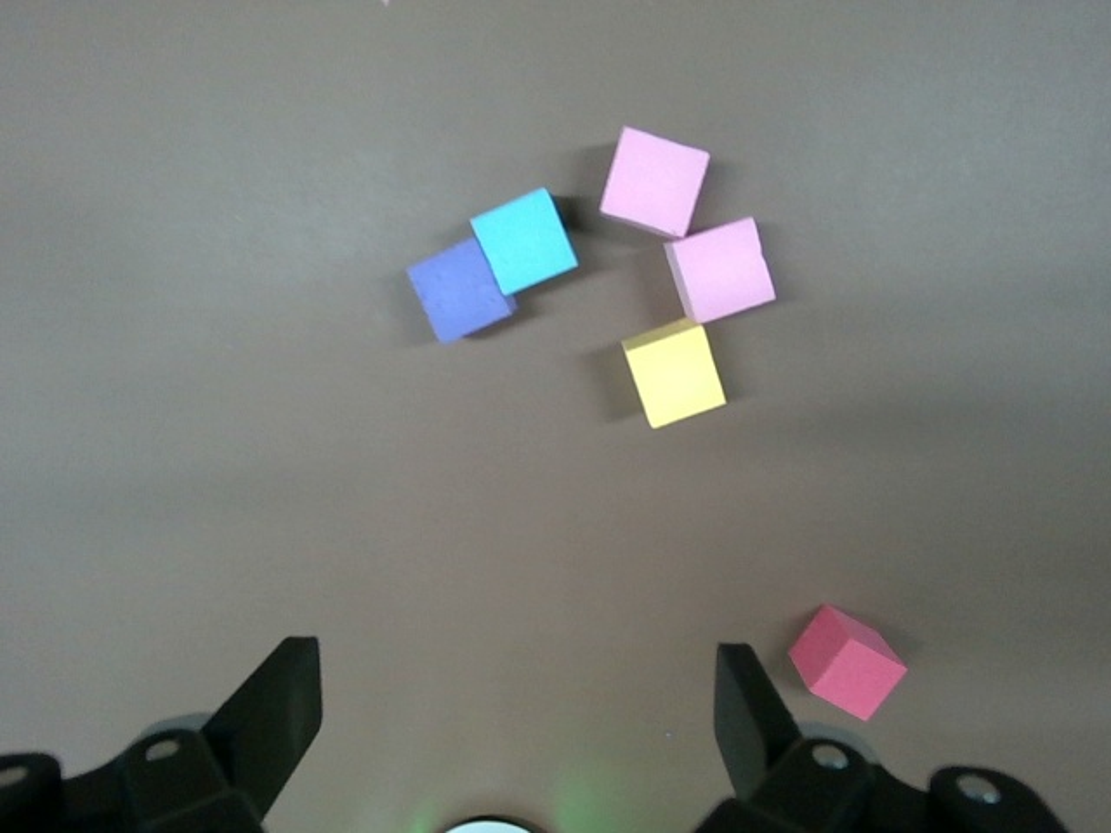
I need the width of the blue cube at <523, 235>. 5.9cm
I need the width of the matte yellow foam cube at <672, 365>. 6.0cm
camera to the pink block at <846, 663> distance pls 56.1cm
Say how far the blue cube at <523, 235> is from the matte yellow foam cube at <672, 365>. 14.6cm
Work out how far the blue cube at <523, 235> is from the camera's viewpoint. 48.7cm
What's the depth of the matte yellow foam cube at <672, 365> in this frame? 50.7cm
